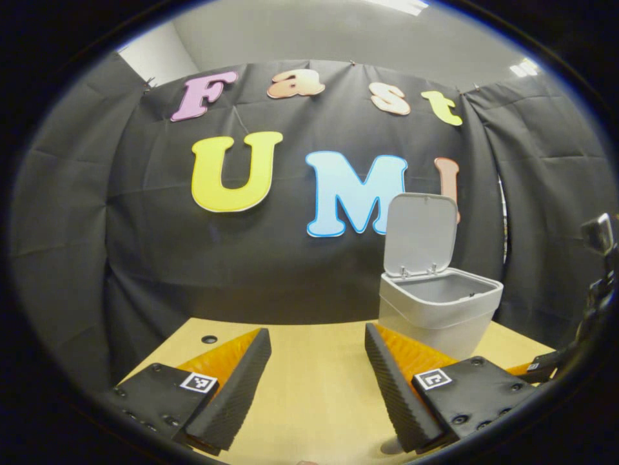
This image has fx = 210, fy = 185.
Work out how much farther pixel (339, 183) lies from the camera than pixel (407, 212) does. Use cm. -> 27.4 centimetres.
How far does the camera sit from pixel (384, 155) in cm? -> 73.7 centimetres.
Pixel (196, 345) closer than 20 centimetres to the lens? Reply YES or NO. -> NO.
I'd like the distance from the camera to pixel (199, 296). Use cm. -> 66.2 centimetres.
